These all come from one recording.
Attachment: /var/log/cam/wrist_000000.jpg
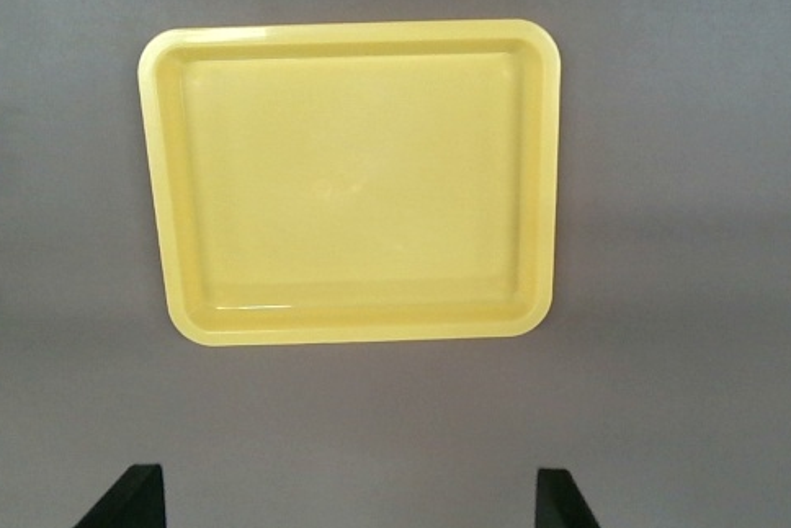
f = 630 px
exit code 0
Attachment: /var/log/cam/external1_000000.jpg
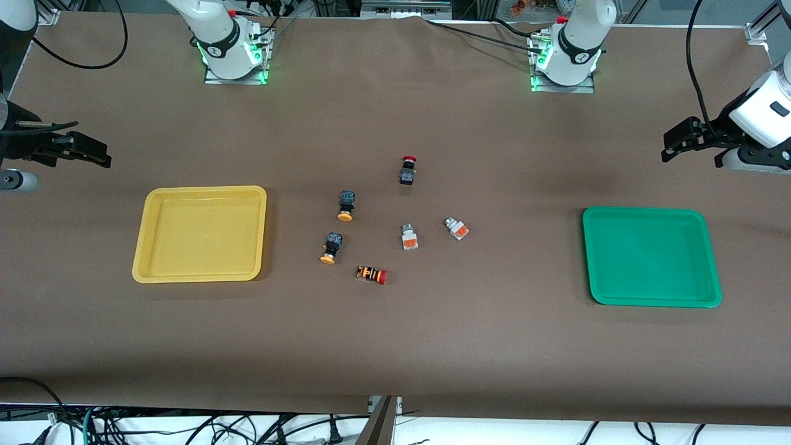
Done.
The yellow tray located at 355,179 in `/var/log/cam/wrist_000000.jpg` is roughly 331 mm across.
